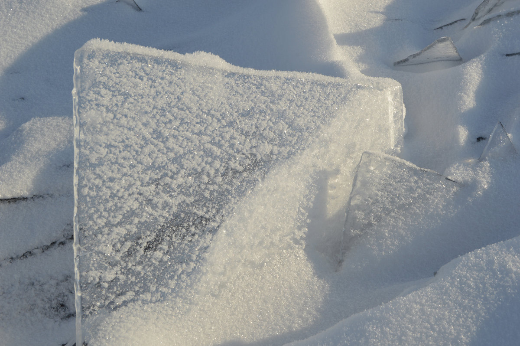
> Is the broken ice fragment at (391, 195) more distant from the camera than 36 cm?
yes
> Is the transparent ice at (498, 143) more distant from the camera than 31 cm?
yes
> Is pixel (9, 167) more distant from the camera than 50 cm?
yes
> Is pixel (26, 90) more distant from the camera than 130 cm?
no
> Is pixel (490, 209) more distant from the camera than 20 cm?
yes
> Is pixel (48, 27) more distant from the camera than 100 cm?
no
